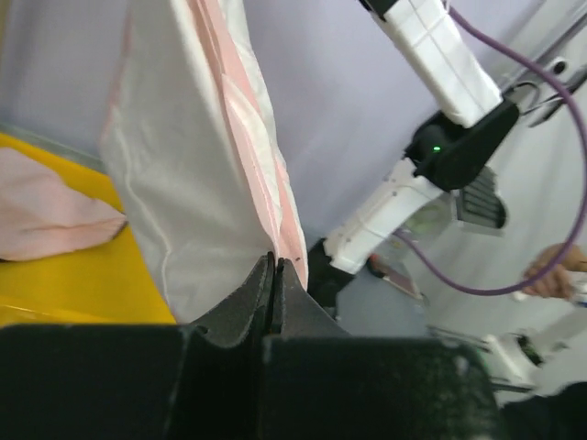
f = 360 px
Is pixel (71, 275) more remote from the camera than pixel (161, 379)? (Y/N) Y.
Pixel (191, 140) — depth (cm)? 16.8 cm.
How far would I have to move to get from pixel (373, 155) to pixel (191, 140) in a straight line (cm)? 73.8 cm.
